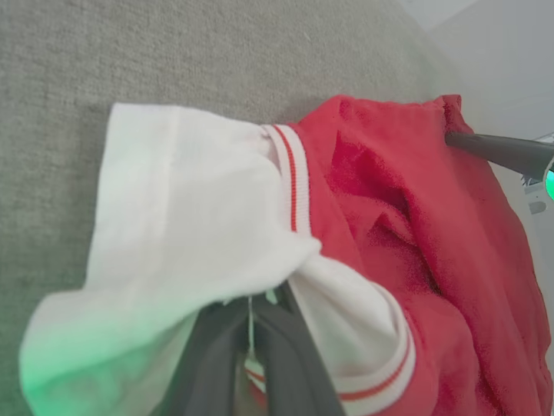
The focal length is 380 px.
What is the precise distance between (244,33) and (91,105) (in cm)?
7.7

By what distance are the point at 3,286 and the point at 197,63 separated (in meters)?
0.09

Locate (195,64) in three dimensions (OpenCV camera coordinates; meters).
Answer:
(-0.028, -0.049, 0.124)

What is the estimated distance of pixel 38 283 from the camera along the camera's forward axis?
0.08 meters

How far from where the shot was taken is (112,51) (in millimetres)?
104

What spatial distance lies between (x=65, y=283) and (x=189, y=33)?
0.09 metres

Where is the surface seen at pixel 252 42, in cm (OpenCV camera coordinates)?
(-1.0, -6.8, 15.1)

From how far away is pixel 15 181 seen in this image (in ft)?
0.27

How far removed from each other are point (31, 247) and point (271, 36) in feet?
0.42

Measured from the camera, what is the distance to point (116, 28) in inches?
4.19

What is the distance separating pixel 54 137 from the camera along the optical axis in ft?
0.29

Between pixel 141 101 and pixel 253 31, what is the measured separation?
0.228 feet

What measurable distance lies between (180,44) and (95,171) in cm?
5.5

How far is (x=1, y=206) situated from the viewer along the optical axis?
7.9 centimetres

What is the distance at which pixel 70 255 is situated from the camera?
0.09 meters

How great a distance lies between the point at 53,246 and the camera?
8.4 centimetres

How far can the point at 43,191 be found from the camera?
3.34 inches

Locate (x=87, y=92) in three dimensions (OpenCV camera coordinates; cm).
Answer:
(-5.1, -3.1, 9.6)
